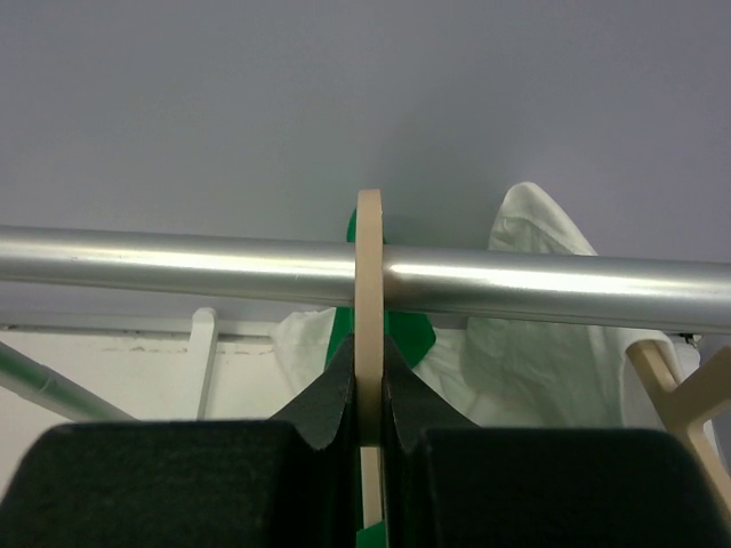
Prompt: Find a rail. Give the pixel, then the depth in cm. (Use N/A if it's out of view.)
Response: x=171, y=257, 14.0 cm

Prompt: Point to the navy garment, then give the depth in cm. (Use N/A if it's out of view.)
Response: N/A

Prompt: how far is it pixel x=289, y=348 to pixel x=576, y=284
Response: 45.2 cm

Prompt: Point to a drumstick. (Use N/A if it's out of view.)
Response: N/A

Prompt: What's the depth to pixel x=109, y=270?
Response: 14.2 cm

